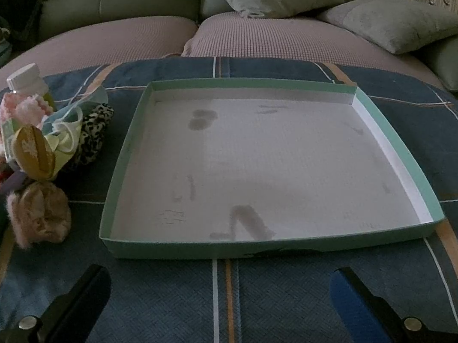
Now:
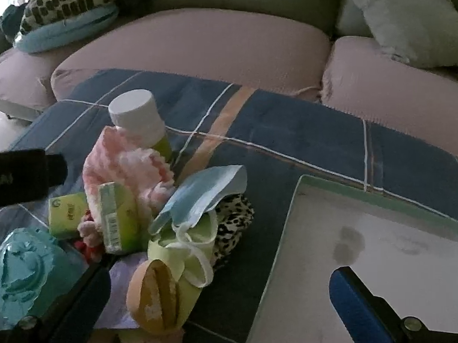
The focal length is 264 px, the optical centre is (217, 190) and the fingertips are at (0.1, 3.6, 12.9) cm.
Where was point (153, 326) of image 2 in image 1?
[29, 162]
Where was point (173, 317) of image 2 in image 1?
[50, 167]
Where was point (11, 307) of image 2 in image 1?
out of view
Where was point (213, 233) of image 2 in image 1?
[79, 119]
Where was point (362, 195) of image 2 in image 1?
[207, 83]
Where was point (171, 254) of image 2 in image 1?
[49, 137]
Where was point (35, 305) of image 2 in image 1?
out of view
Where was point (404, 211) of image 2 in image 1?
[252, 85]
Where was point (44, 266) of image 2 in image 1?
out of view
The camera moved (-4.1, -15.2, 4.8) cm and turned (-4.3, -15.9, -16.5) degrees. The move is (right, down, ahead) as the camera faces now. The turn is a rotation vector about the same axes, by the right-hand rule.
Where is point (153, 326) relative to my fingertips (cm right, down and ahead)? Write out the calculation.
Match in image 1: (29, 162)
Lens distortion: too large to triangulate
Estimated depth: about 14.3 cm
Right of the camera: about -3.9 cm
Down from the camera: about 8.3 cm
From the fingertips = (right, down, depth) - fingertips = (-3.9, 8.3, 14.3) - (0.1, 3.6, 12.9) = (-4.0, 4.7, 1.4) cm
Between the fingers? no
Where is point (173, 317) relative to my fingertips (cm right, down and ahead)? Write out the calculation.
Match in image 1: (50, 167)
Lens distortion: too large to triangulate
Estimated depth: about 16.4 cm
Right of the camera: about -3.0 cm
Down from the camera: about 8.7 cm
From the fingertips = (right, down, depth) - fingertips = (-3.0, 8.7, 16.4) - (0.1, 3.6, 12.9) = (-3.1, 5.1, 3.5) cm
Between the fingers? no
